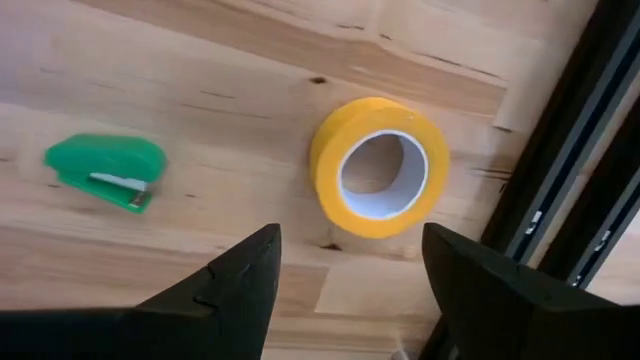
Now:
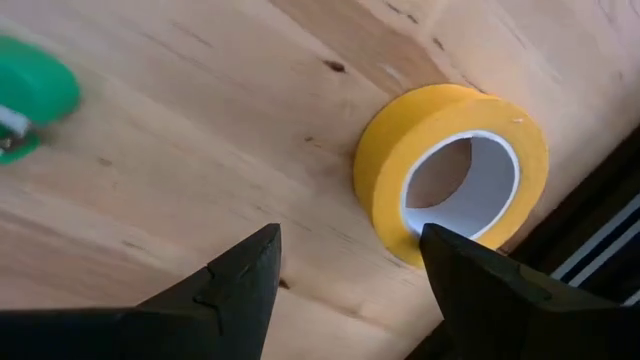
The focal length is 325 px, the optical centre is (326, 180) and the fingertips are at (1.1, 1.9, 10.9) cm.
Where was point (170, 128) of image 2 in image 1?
[223, 160]
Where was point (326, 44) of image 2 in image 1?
[308, 68]
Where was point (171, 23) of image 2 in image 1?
[202, 92]
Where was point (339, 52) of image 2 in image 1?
[317, 70]
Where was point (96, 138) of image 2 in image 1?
[182, 182]
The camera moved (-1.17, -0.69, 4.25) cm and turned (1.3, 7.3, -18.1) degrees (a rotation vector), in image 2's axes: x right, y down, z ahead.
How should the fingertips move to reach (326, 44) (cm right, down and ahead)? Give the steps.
Same point in image 1: (308, 68)
Lens distortion: small
With the camera's turn undone = (308, 68) rotated by (-1.3, -7.3, 18.1) degrees = (302, 69)
Shift in y = 69 - 44 = 25 px
Pixels from centre = 69 - 180 = -111 px
Depth = (focal length · move down - pixels from centre · move ahead) / shift = (325 · (-0.69) - (-111) · 4.25) / 25 = (-224.25 - (-471.75)) / 25 = 247.5 / 25 = 9.9 cm
Right of the camera = (x - centre x) · depth / focal length = (326 - 326) · 9.9 / 325 = 0.0 cm
Down from the camera = (y - centre y) · depth / focal length = (44 - 180) · 9.9 / 325 = -4.1 cm
Offset = (right, down, depth) - fingertips = (0.0, -4.1, 9.9) - (1.1, 1.9, 10.9) = (-1.1, -6.0, -1.0) cm
Between the fingers? no
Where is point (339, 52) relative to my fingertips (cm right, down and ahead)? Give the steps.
Same point in image 1: (317, 70)
Lens distortion: small
With the camera's turn undone = (317, 70) rotated by (-1.3, -7.3, 18.1) degrees = (310, 74)
Shift in x = 310 - 339 = -29 px
Pixels from centre = 310 - 326 = -16 px
Depth = (focal length · move right - pixels from centre · move ahead) / shift = (325 · (-1.17) - (-16) · 4.25) / (-29) = (-380.25 - (-68)) / (-29) = -312.25 / (-29) = 10.8 cm
Right of the camera = (x - centre x) · depth / focal length = (339 - 326) · 10.8 / 325 = 0.4 cm
Down from the camera = (y - centre y) · depth / focal length = (52 - 180) · 10.8 / 325 = -4.3 cm
Offset = (right, down, depth) - fingertips = (0.4, -4.3, 10.8) - (1.1, 1.9, 10.9) = (-0.7, -6.2, -0.1) cm
Between the fingers? no
